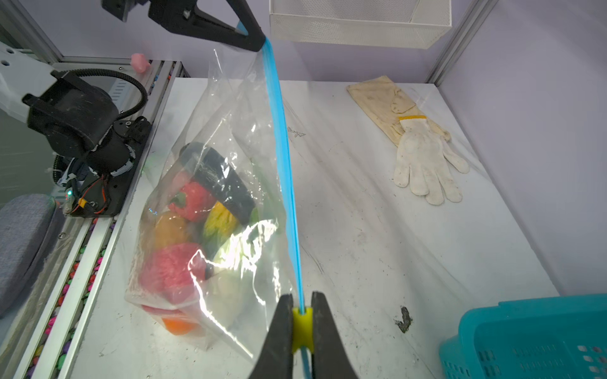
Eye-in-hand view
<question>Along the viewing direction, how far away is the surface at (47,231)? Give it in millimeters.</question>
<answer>That's 317 mm.</answer>
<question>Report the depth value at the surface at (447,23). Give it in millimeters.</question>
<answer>376 mm, roughly.</answer>
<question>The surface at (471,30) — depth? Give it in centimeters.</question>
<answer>52.1 cm, roughly.</answer>
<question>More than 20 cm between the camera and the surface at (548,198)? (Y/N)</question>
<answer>Y</answer>
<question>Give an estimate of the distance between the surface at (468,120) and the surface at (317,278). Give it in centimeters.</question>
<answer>53.6 cm or so.</answer>
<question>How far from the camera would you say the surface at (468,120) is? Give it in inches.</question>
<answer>21.3 in or so.</answer>
